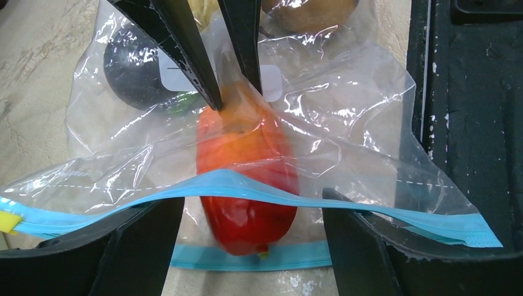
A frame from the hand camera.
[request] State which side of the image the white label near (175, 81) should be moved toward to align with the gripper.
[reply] right
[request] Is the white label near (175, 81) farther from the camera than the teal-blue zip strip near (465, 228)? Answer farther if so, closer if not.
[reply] farther
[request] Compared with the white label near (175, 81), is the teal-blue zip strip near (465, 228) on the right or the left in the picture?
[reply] right
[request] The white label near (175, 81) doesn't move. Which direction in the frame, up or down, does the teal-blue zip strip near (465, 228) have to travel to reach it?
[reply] up
